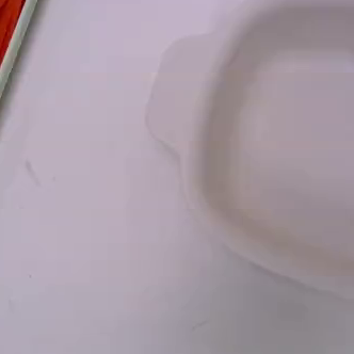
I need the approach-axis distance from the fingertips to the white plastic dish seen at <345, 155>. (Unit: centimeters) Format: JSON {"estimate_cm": 14.2}
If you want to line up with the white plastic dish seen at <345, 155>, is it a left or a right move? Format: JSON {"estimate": "right"}
